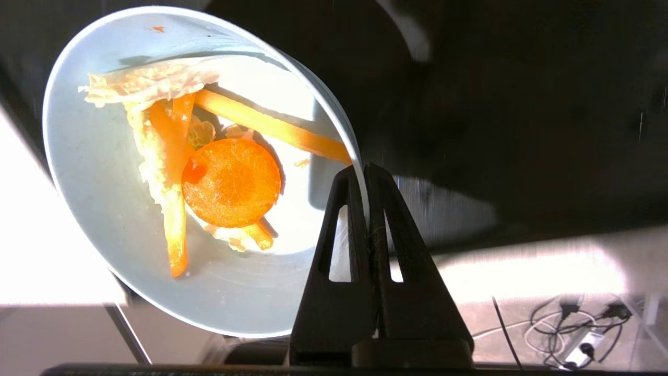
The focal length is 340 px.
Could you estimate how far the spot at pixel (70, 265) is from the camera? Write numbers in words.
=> Two hundred sixty-three millimetres
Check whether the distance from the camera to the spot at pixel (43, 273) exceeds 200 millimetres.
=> Yes
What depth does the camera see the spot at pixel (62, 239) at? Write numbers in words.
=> Two hundred fifty-four millimetres
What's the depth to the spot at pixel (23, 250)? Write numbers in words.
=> Two hundred sixty-four millimetres
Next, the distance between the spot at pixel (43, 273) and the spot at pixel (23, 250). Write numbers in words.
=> Twenty-three millimetres
